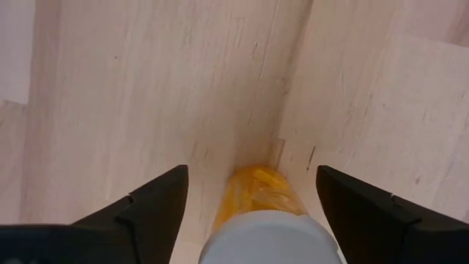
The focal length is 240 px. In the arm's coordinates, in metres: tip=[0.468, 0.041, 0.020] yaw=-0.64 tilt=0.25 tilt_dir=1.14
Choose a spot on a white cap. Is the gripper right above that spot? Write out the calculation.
White cap: at (264, 237)
Going straight down, the gripper lands at: (256, 174)
Gap right in the image ≈ 0.000 m
Gap up in the image ≈ -0.005 m
Image right, in the arm's axes = (cos(yaw), sin(yaw)) = (cos(-0.64), sin(-0.64)) = (0.802, -0.597)
Image up, in the arm's axes = (-sin(yaw), cos(yaw)) = (0.597, 0.802)
Move = gap right × image right + gap up × image up = 0.000 × (0.802, -0.597) + (-0.005) × (0.597, 0.802) = (-0.003, -0.004) m
Target = tip + move = (0.468, 0.041) + (-0.003, -0.004) = (0.465, 0.037) m
Distance to move = √((-0.003)² + (-0.004)²) = 0.005 m
Lined up (within 0.02 m)? 0.005 < 0.02, so yes
